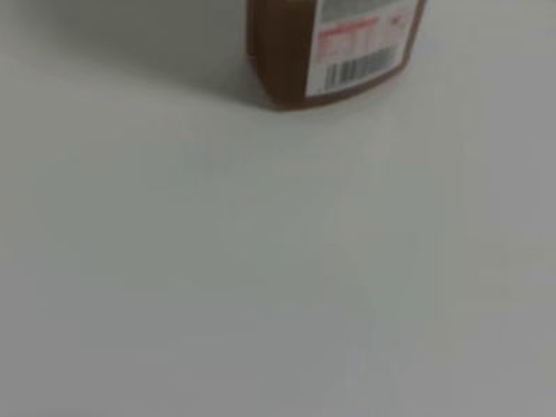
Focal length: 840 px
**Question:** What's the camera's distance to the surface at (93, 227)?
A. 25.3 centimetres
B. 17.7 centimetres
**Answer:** A

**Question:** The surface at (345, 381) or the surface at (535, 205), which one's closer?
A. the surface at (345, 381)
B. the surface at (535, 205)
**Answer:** A

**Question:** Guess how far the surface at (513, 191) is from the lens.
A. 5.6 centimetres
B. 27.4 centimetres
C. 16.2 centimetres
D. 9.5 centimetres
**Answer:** B

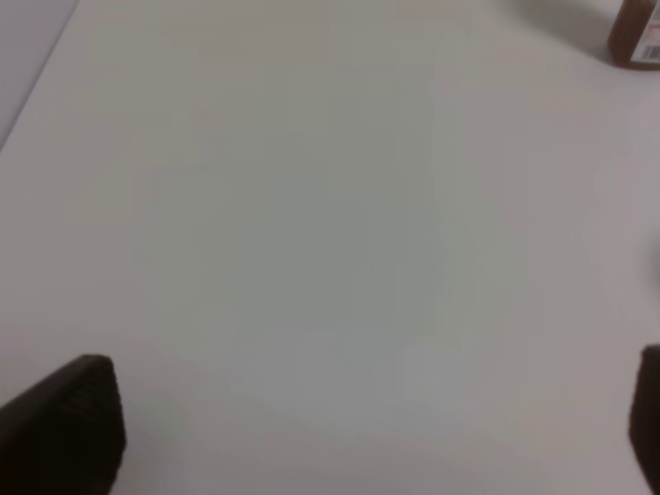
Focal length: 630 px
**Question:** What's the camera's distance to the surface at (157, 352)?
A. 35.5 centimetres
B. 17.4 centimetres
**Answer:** A

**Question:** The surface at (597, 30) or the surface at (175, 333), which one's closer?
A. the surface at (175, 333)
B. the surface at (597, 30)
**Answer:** A

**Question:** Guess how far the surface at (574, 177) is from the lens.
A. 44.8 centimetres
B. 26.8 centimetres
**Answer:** A

